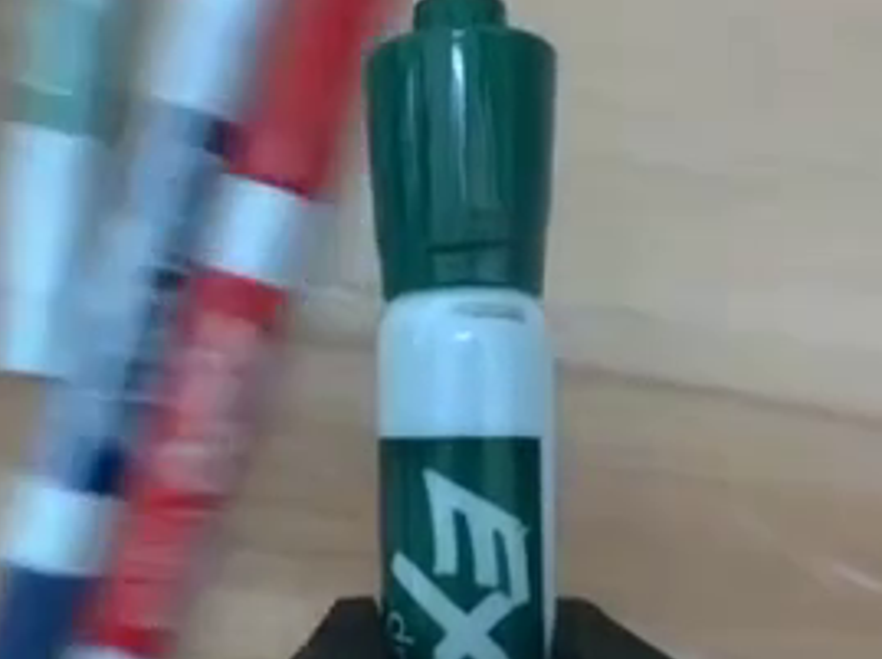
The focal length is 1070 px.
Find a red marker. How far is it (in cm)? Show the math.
Pixel: (277, 181)
Edges: (179, 348), (266, 377)
Apparent size = √((266 - 179)² + (377 - 348)²) = 92 px
Actual size ≈ 1.2 cm
Depth = focal length · actual size / apparent size = 1070 · 1.2 / 92 = 14.0 cm
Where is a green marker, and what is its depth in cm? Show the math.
Pixel: (467, 73)
Edges: (381, 514), (552, 514)
Apparent size = 552 - 381 = 171 px
Actual size ≈ 1.5 cm
Depth = focal length · actual size / apparent size = 1070 · 1.5 / 171 = 9.4 cm
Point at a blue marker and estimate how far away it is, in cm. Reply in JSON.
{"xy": [50, 532], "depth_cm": 12.9}
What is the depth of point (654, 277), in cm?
13.6
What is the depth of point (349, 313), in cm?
13.7
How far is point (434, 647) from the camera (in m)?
0.09
